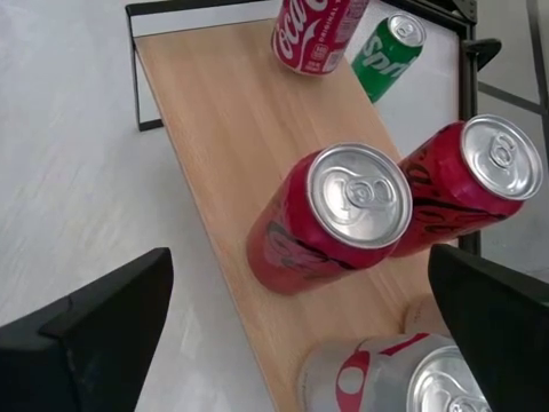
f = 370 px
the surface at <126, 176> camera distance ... 431 millimeters
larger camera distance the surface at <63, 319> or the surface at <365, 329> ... the surface at <365, 329>
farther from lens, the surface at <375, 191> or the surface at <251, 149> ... the surface at <251, 149>
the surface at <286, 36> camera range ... 310 millimeters
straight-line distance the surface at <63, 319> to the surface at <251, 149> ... 266 millimeters
